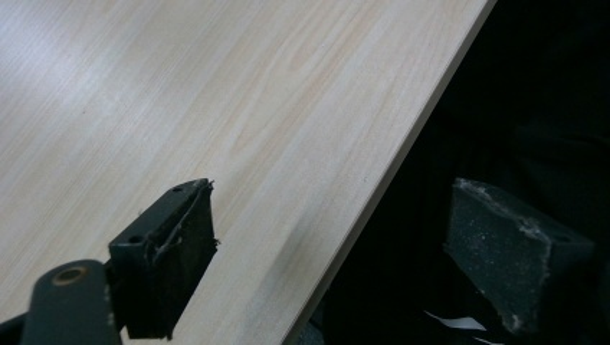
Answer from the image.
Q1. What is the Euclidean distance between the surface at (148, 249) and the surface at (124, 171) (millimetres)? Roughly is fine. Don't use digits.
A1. one hundred twenty millimetres

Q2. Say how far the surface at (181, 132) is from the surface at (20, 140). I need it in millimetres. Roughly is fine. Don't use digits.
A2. one hundred thirty millimetres

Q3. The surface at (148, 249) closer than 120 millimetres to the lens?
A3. yes

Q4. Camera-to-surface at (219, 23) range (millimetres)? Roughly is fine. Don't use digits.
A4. one hundred eighty-two millimetres

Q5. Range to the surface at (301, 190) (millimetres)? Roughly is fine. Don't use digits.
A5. one hundred thirty millimetres

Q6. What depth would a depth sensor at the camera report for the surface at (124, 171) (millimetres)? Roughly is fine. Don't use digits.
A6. one hundred sixty-five millimetres

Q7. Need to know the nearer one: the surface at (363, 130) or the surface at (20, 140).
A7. the surface at (363, 130)

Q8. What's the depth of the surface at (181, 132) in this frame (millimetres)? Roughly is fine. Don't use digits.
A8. one hundred sixty-two millimetres

